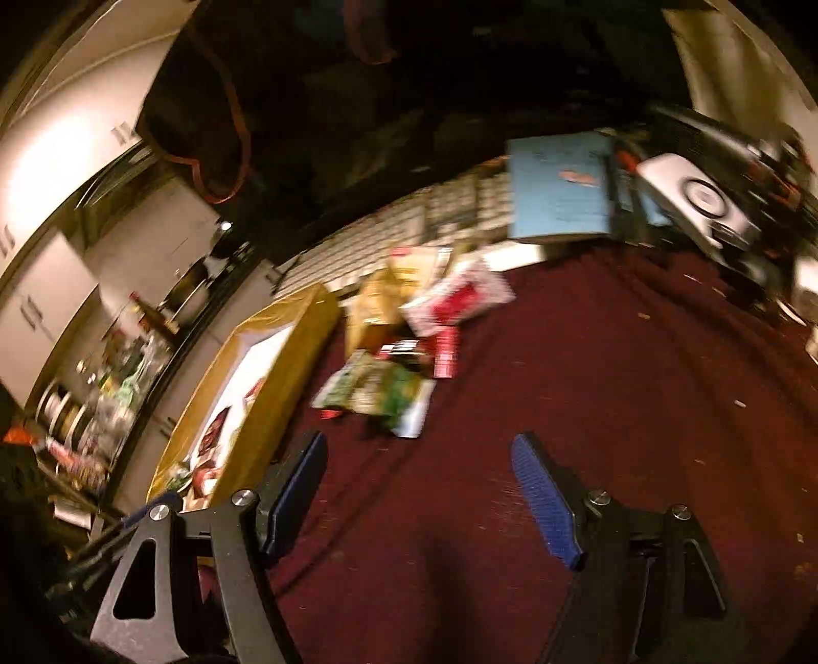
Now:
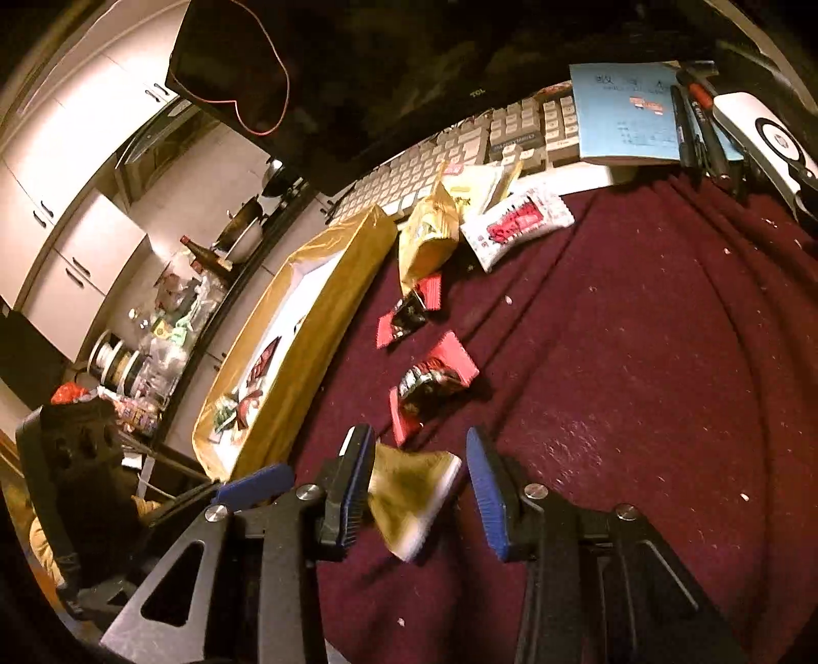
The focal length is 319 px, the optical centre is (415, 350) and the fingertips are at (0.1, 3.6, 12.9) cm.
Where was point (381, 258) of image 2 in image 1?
[325, 336]
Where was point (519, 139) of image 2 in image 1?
[457, 218]
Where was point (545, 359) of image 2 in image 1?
[482, 428]
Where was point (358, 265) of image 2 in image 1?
[305, 341]
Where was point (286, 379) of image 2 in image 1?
[242, 449]
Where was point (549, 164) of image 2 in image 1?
[484, 242]
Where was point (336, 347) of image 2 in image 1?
[290, 419]
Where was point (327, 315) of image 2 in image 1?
[280, 388]
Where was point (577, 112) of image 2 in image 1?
[513, 191]
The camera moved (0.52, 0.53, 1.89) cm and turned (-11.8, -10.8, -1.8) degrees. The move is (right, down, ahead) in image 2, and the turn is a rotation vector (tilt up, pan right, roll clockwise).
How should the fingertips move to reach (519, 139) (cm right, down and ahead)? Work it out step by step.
In image 1: (457, 218)
Lens distortion: too large to triangulate
Depth ~ 23.0 cm
Right of the camera ~ 9.4 cm
Down from the camera ~ -19.1 cm
Offset = (right, down, depth) - fingertips = (9.4, -19.1, 23.0) - (0.1, 3.6, 12.9) = (9.3, -22.7, 10.1) cm
Would the fingertips close on that exact spot? no
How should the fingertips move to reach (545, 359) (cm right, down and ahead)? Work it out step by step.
In image 1: (482, 428)
Lens distortion: small
Corrected for the turn = (482, 428) rotated by (11.8, 10.8, 1.8) degrees = (544, 366)
Shift in y = 366 - 359 = 7 px, too small to triangulate
Depth ~ 14.0 cm
Right of the camera ~ 6.1 cm
Down from the camera ~ 0.4 cm
Offset = (right, down, depth) - fingertips = (6.1, 0.4, 14.0) - (0.1, 3.6, 12.9) = (6.0, -3.2, 1.1) cm
Would the fingertips close on that exact spot? no
